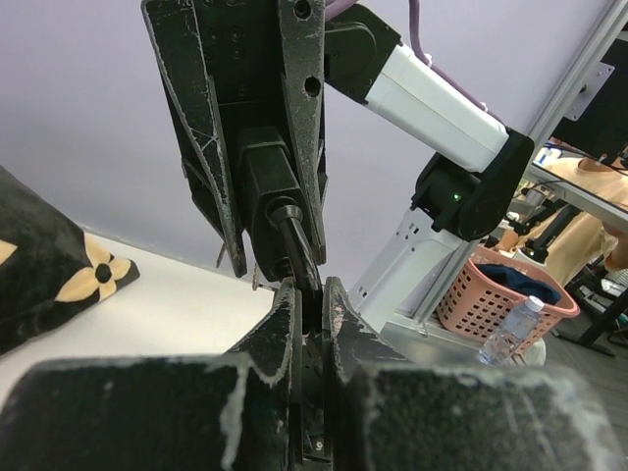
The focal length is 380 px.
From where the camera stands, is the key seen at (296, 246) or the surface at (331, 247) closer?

I'd say the key seen at (296, 246).

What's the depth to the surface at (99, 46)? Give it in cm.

Depth: 63.5 centimetres.

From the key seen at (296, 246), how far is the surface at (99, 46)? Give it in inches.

approx 27.4 inches

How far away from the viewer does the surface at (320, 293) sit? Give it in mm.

That's 126 millimetres.

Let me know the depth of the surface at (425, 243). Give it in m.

0.446 metres.

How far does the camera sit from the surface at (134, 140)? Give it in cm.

Close to 71.1 centimetres.

